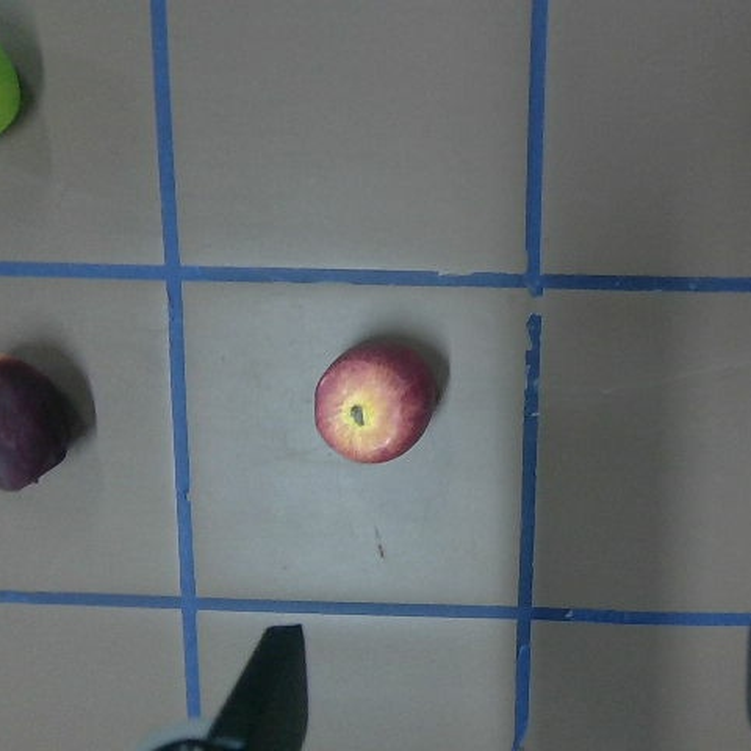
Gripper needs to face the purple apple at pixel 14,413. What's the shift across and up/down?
29.2 cm left; 0.3 cm up
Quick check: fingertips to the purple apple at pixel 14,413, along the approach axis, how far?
About 28.5 cm
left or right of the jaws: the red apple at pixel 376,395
Left
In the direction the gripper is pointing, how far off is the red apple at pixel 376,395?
About 27.2 cm
